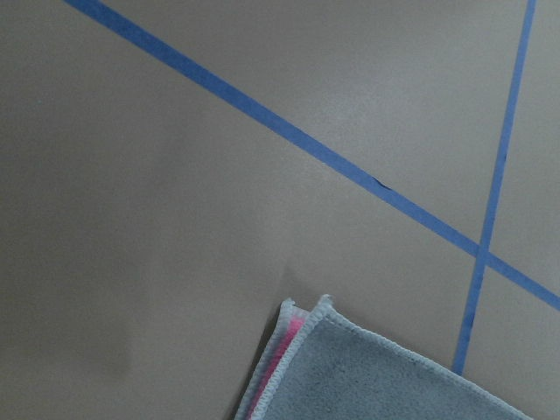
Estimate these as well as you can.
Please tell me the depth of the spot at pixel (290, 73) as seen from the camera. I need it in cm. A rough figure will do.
~24 cm.
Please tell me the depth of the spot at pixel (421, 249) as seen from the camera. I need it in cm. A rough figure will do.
~26 cm.
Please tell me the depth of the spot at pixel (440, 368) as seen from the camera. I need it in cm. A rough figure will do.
~24 cm.
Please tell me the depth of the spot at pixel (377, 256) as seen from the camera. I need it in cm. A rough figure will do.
~25 cm.
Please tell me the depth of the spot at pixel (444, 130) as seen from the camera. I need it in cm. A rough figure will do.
~29 cm.
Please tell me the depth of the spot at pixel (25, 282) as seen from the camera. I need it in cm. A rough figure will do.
~17 cm.
